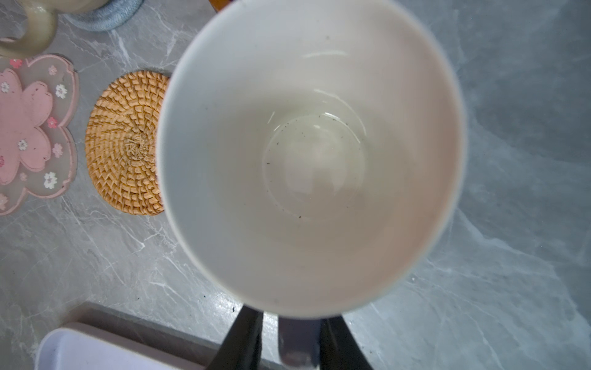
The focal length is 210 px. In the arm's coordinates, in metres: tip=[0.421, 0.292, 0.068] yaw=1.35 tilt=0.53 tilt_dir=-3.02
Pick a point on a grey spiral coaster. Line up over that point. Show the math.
Grey spiral coaster: pixel (105, 16)
Going straight down, the gripper lands at: (290, 299)
Gap right in the picture ~ -0.164 m
Gap up in the picture ~ 0.179 m
Picture right, in the arm's axes = (cos(yaw), sin(yaw)) = (cos(1.35), sin(1.35)) = (0.219, 0.976)
Picture up, in the arm's axes = (-sin(yaw), cos(yaw)) = (-0.976, 0.219)
Move = gap right * picture right + gap up * picture up = -0.164 * (0.219, 0.976) + 0.179 * (-0.976, 0.219) = (-0.211, -0.121) m
Goal = tip + move = (0.421, 0.292) + (-0.211, -0.121) = (0.210, 0.171) m
Distance to move = sqrt((-0.211)**2 + (-0.121)**2) = 0.243 m
Lined up already (within 0.02 m)? 0.243 >= 0.02, so no
